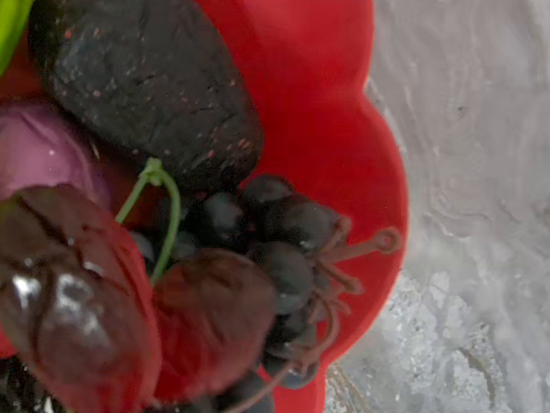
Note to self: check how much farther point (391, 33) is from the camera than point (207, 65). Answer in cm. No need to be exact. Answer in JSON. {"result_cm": 10}
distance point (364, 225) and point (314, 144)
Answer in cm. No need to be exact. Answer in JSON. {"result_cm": 3}
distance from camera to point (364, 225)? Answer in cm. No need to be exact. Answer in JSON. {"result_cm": 18}
